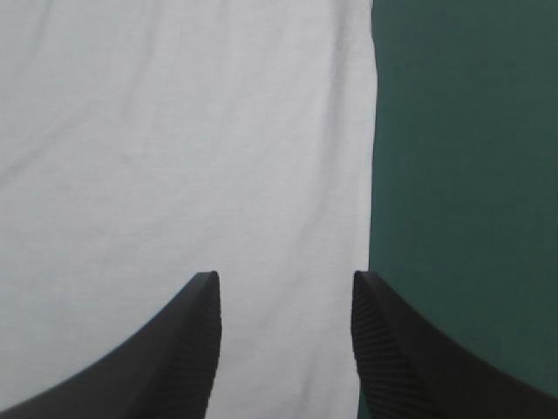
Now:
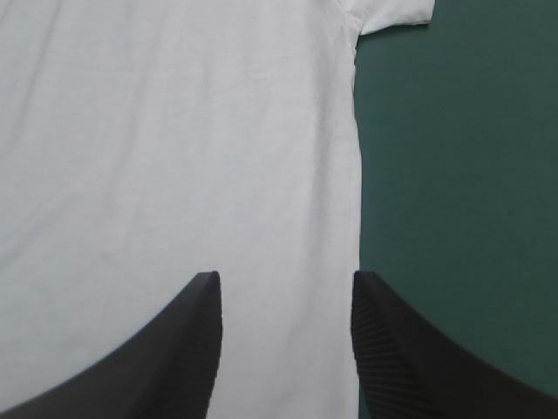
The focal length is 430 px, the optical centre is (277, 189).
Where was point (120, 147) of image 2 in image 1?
[137, 61]
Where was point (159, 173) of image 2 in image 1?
[176, 86]
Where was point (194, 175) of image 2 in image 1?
[211, 88]
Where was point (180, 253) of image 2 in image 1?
[197, 159]
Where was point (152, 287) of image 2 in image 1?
[169, 189]
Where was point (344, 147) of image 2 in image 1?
[361, 64]
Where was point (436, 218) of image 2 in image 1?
[450, 130]
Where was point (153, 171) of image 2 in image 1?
[169, 84]
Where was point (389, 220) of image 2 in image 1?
[403, 131]
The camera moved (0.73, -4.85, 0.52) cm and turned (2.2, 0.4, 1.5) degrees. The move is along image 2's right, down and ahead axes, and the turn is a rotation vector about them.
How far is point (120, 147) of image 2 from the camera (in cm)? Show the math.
Match in image 1: (137, 61)
Lens distortion: small
Without the rotation = (137, 61) rotated by (-2.2, -0.4, -1.5) degrees = (132, 82)
Parallax in y = 82 − 147 = -65 px
Pixels from centre = 82 − 189 = -107 px
Depth = (focal length × move down − pixels from centre × move ahead) / parallax = (430 × (-4.85) − (-107) × 0.52) / (-65) = (-2085.5 − (-55.64)) / (-65) = -2029.86 / (-65) = 31.2 cm
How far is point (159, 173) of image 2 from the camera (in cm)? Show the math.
Match in image 1: (176, 86)
Lens distortion: small
Without the rotation = (176, 86) rotated by (-2.2, -0.4, -1.5) degrees = (171, 106)
Parallax in y = 106 − 173 = -67 px
Pixels from centre = 106 − 189 = -83 px
Depth = (focal length × move down − pixels from centre × move ahead) / parallax = (430 × (-4.85) − (-83) × 0.52) / (-67) = (-2085.5 − (-43.16)) / (-67) = -2042.34 / (-67) = 30.5 cm
